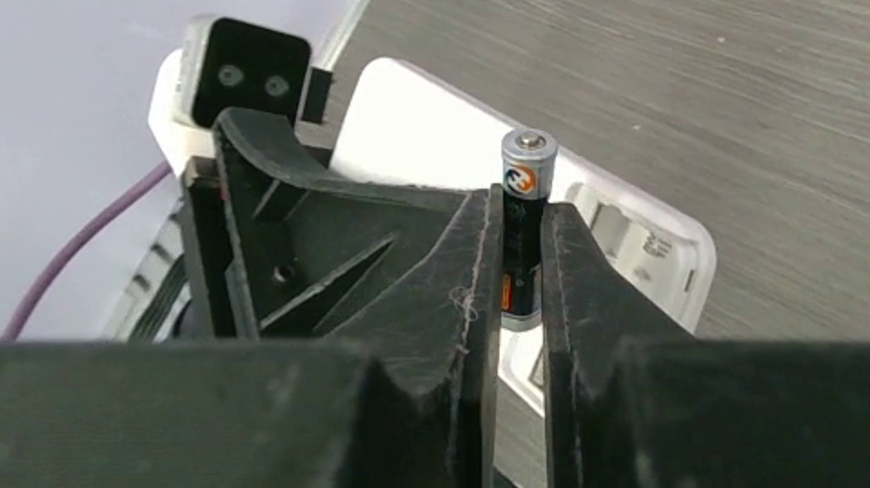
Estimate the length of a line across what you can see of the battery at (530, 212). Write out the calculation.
Physical size ~ 3.7 cm
Edge pixels: (530, 129), (530, 329)
Size in the image = 329 - 129 = 200 px
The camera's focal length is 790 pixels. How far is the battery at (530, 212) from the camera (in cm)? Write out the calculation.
Depth = focal length * physical size / size in the image = 790 * 3.7 / 200 = 14.6 cm
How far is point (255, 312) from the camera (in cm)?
20.9
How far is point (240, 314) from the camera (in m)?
0.216
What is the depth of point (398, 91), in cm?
22.9
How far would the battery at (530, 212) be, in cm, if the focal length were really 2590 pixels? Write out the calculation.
Depth = focal length * physical size / size in the image = 2590 * 3.7 / 200 = 47.9 cm
